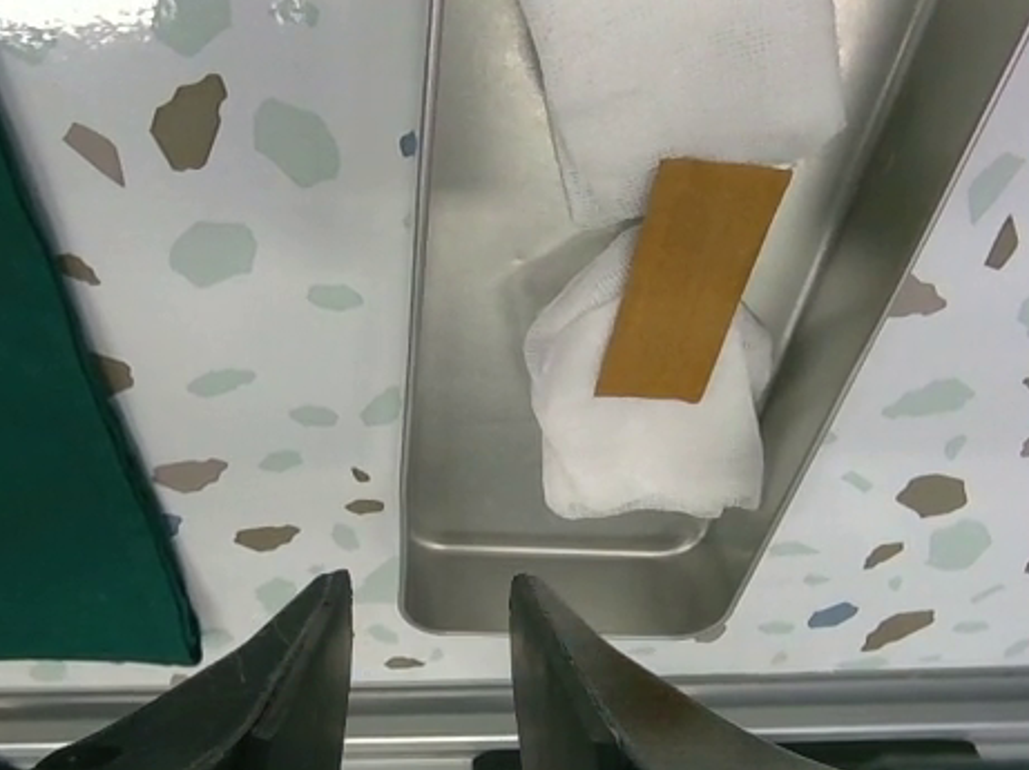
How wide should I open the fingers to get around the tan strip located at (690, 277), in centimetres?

2.4 centimetres.

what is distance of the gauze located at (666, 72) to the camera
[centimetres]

14.9 centimetres.

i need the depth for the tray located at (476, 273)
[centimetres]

18.7 centimetres.

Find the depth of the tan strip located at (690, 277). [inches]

7.0 inches.

